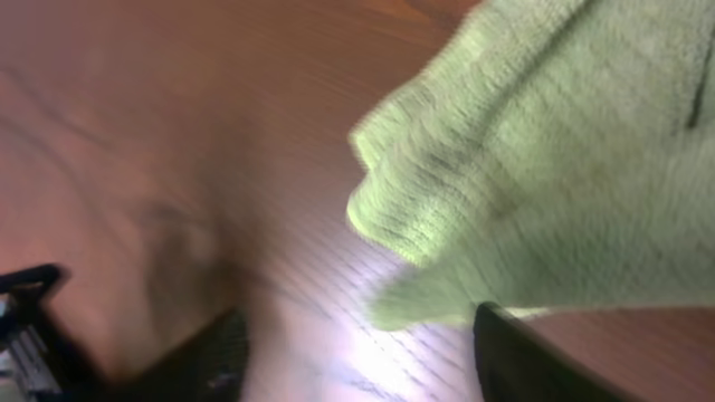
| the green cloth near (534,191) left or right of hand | right |
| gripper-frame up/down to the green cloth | 0.006 meters up |
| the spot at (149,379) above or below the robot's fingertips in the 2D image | below |
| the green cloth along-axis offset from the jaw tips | 0.080 meters |
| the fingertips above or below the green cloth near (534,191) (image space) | below |
